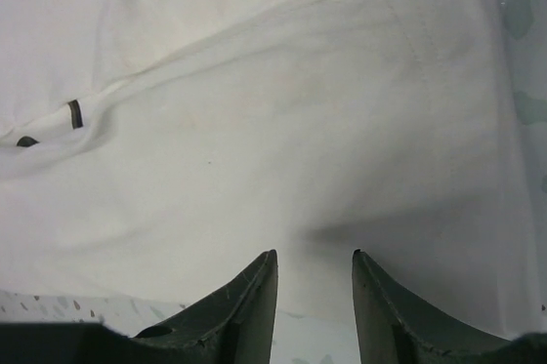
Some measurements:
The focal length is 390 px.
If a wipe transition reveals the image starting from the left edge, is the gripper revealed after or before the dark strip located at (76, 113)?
After
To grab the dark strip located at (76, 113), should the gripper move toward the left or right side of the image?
Left
